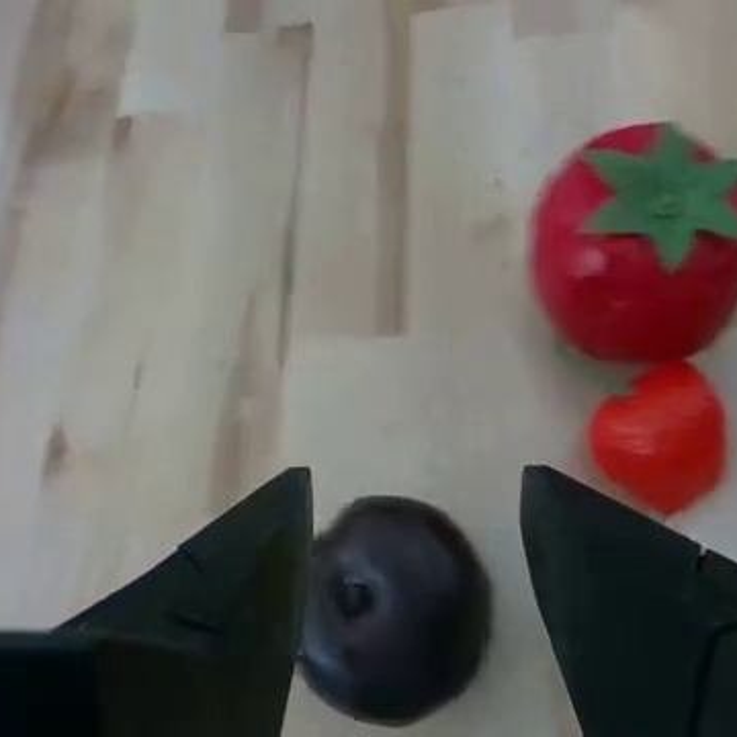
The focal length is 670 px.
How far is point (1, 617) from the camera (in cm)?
22.2
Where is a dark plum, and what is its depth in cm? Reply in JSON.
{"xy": [398, 617], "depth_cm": 15.7}
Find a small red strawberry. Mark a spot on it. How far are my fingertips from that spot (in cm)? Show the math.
Where the fingertips would meet: pixel (421, 491), depth ≈ 11.0 cm
Small red strawberry: pixel (656, 437), depth ≈ 18.2 cm
Forward = object depth - fingertip depth = 18.2 - 11.0 = 7.2 cm
Right of the fingertips ≈ 7.2 cm
Down from the fingertips ≈ -0.2 cm
Distance = √(forward² + right² + down²) = √(7.2² + 7.2² + (-0.2)²) = 10.2 cm
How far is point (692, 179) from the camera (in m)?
0.175
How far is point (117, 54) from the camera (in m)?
0.311
